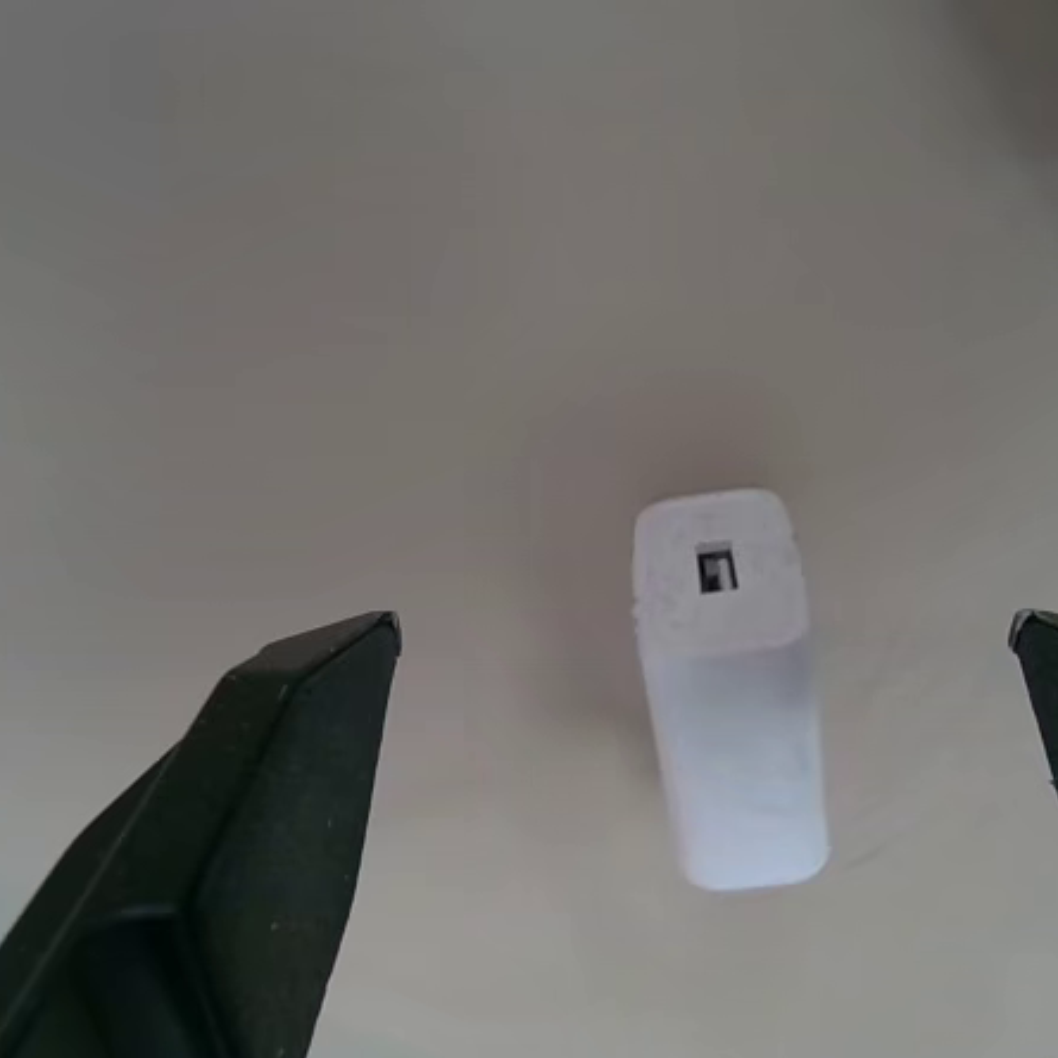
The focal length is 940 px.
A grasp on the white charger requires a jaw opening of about 2.0 cm.
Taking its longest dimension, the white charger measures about 5.3 cm.
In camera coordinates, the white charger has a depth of 11.3 cm.
